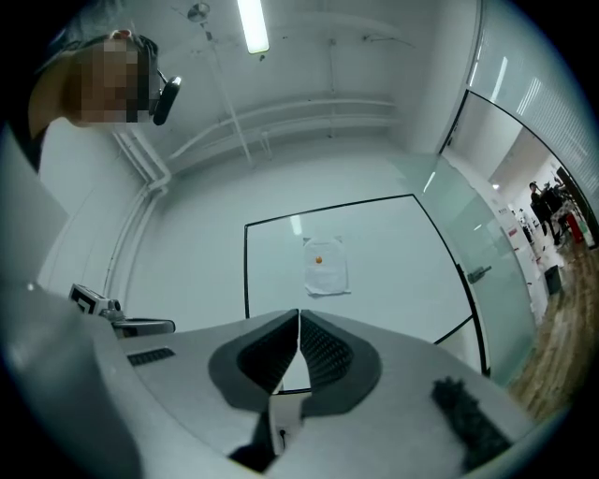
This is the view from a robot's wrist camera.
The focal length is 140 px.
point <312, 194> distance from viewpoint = 1.35 meters.
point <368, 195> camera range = 1.28 meters.
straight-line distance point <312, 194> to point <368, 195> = 0.55 meters.
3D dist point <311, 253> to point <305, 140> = 2.05 meters.
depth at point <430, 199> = 0.88 meters.
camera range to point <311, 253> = 0.71 meters.
